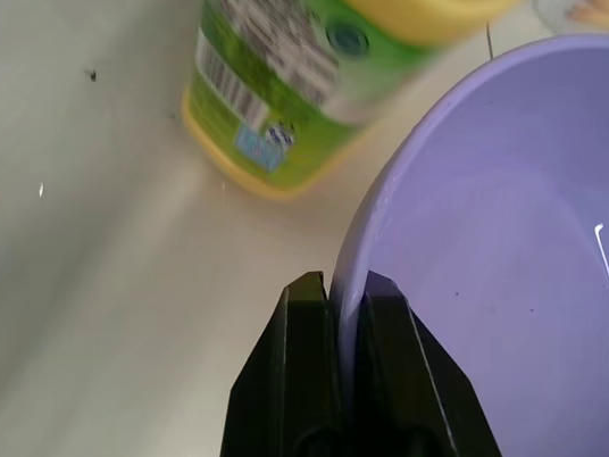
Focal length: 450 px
Prompt: The spot at <39, 354> from the spot at <275, 77>, distance? Report lengths in cm. Just the number.
Response: 14.0

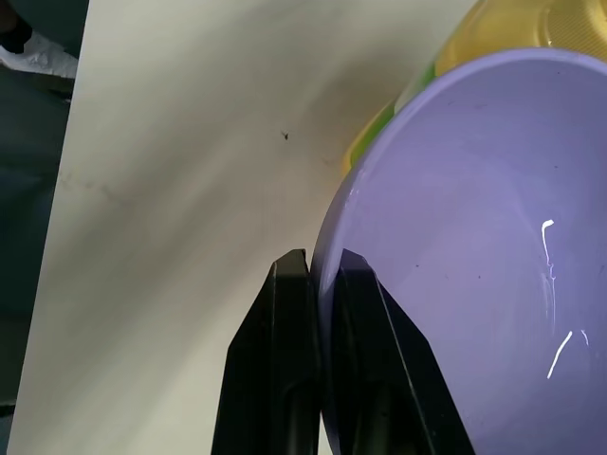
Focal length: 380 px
Prompt: The spot at <579, 191> from the spot at <443, 145>, distance? Report lengths in cm. Just the number.
Response: 6.1

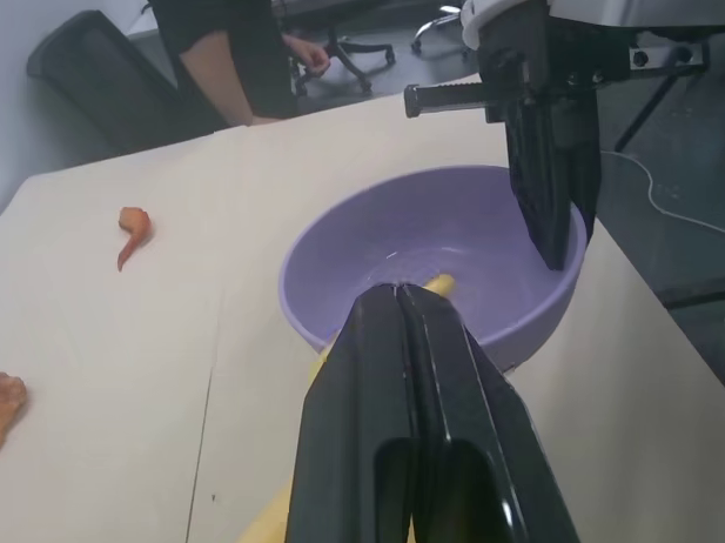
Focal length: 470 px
Prompt: The spot at <434, 199> from the spot at <190, 508>, distance? Report lengths in cm. Just the number.
Response: 26.5

